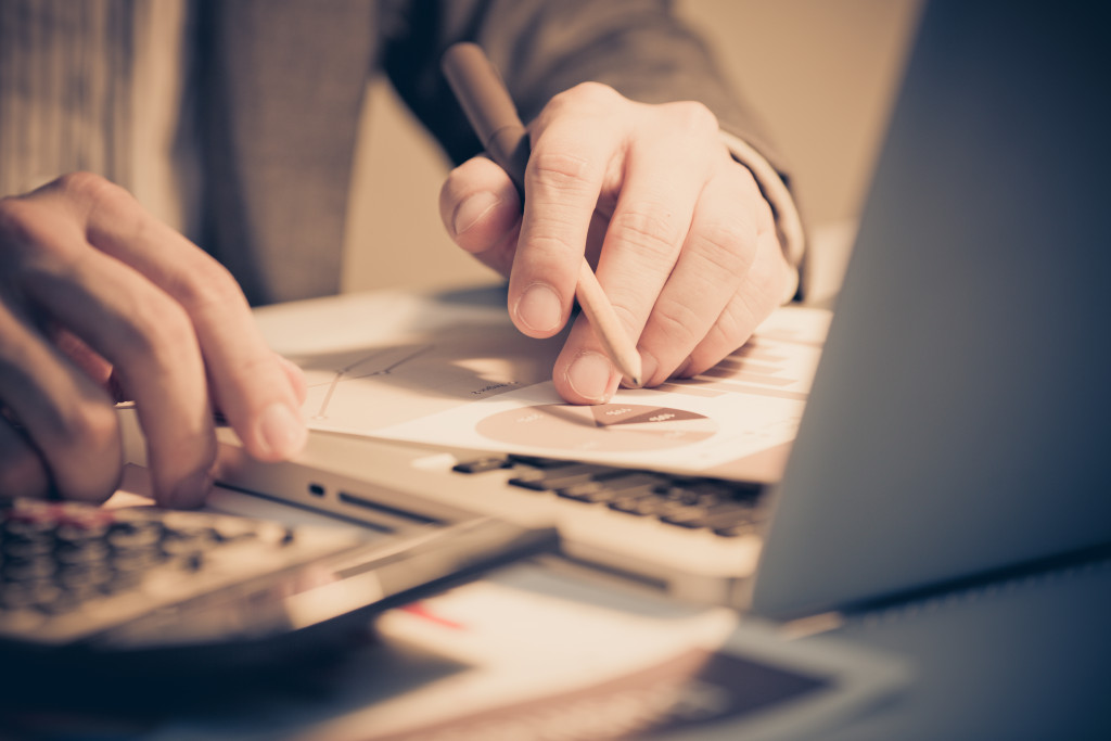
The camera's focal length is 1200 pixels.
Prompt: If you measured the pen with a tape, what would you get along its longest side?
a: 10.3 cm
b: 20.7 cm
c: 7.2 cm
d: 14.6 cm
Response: d: 14.6 cm

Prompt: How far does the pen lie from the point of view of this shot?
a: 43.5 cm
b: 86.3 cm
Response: a: 43.5 cm

